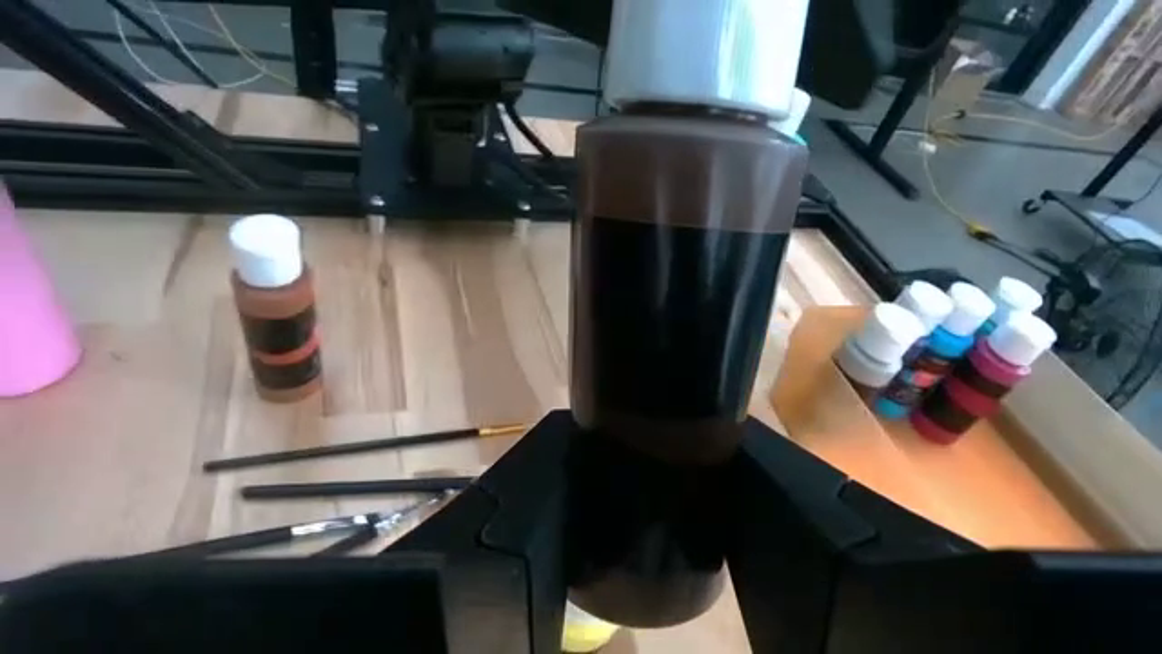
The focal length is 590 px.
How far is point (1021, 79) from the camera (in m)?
4.319
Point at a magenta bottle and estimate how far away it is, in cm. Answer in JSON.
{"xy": [990, 371], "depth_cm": 35.8}
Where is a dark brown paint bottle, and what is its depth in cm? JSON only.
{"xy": [273, 284], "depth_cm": 26.2}
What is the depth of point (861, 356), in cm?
33.0
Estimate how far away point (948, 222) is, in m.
2.715
